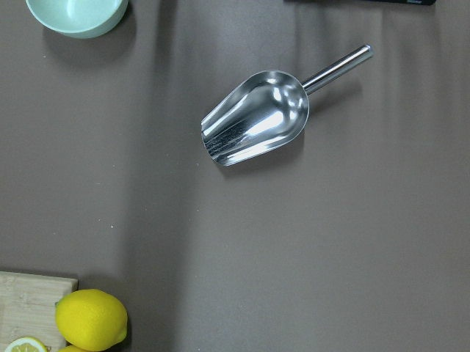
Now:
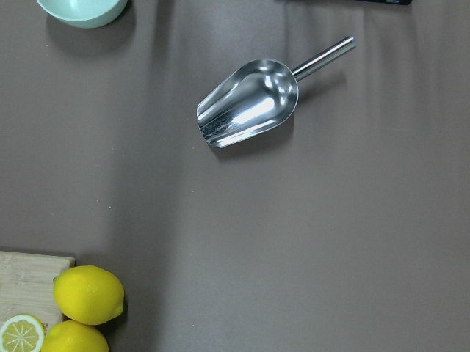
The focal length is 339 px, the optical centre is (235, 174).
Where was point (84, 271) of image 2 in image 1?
[86, 297]
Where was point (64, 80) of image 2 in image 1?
[64, 93]
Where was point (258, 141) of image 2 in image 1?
[266, 157]
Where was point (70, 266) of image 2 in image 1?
[73, 289]
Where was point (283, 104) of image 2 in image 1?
[293, 118]
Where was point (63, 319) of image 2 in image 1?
[66, 344]
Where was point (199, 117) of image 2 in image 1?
[205, 132]
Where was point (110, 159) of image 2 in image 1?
[112, 176]
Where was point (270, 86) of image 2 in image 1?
[279, 99]
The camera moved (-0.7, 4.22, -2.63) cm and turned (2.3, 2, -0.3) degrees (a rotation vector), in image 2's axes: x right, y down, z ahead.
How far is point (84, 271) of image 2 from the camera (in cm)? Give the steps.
Same point in image 1: (86, 297)
Lens distortion: small
Corrected for the turn = (86, 297) rotated by (-2.3, -2, 0.3) degrees = (68, 314)
Parallax in y = 314 - 271 = 43 px
Pixels from centre = 314 - 174 = 140 px
Depth = (focal length * move down - pixels from centre * move ahead) / parallax = (339 * 4.22 - 140 * (-2.63)) / 43 = (1430.58 - (-368.2)) / 43 = 1798.78 / 43 = 41.8 cm
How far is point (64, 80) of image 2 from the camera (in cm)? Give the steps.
Same point in image 1: (64, 93)
Lens distortion: small
Corrected for the turn = (64, 93) rotated by (-2.3, -2, 0.3) degrees = (51, 105)
Parallax in y = 105 - 80 = 25 px
Pixels from centre = 105 - 174 = -69 px
Depth = (focal length * move down - pixels from centre * move ahead) / parallax = (339 * 4.22 - (-69) * (-2.63)) / 25 = (1430.58 - 181.47) / 25 = 1249.11 / 25 = 50.0 cm
